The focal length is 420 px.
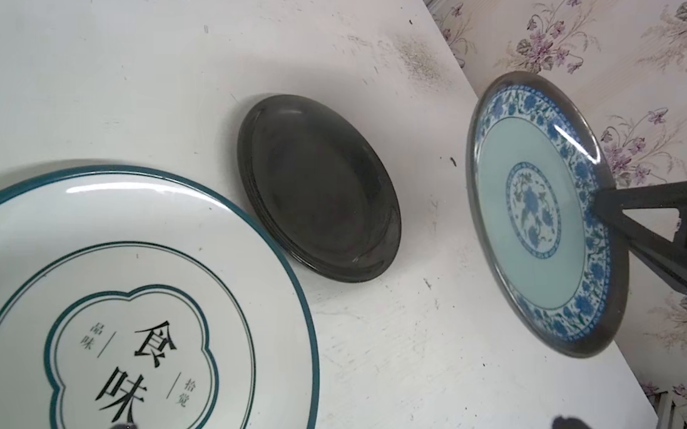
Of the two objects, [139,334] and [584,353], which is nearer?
[139,334]

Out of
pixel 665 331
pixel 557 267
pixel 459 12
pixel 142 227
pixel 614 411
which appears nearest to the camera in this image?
pixel 142 227

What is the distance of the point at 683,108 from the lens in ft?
1.905

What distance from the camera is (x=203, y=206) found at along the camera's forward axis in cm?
24.3

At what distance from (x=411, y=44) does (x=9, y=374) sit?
1.864ft

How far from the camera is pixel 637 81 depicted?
609 millimetres

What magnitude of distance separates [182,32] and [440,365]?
1.023 feet

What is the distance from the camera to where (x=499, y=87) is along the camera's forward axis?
0.232 meters

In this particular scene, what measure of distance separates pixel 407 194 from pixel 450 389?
0.562 ft

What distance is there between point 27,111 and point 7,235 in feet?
0.245

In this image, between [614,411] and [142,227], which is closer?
[142,227]

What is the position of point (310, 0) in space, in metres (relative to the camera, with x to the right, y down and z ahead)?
(-0.038, -0.224, 0.466)

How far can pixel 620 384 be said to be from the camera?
1.749 ft

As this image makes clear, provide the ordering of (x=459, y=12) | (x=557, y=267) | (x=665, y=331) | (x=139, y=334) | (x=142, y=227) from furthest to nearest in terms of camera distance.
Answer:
(x=459, y=12) > (x=665, y=331) > (x=557, y=267) > (x=142, y=227) > (x=139, y=334)

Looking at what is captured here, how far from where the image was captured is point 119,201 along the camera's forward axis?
8.48 inches

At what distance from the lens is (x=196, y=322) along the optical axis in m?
0.222

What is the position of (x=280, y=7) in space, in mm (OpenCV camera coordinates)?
(-64, -195, 421)

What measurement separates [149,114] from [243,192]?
0.240 feet

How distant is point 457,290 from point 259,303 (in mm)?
216

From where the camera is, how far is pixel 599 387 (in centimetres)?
49.3

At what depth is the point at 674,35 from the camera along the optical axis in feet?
1.889

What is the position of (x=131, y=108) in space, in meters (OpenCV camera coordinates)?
(-0.130, -0.061, 0.259)

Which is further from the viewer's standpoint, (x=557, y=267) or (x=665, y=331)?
(x=665, y=331)
